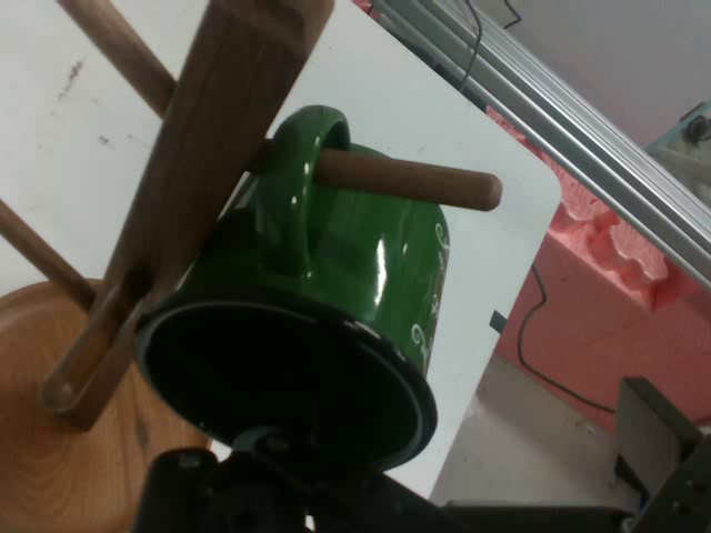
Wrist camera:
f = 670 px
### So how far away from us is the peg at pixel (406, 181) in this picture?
16.4 cm.

